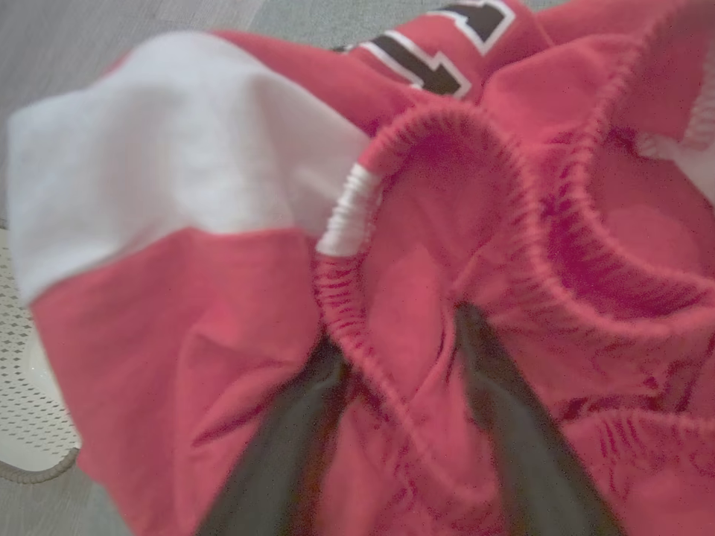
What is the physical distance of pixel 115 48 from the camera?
74.6 cm

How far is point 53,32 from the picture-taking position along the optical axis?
2.586 ft

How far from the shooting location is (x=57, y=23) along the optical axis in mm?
792

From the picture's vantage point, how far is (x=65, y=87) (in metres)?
0.744
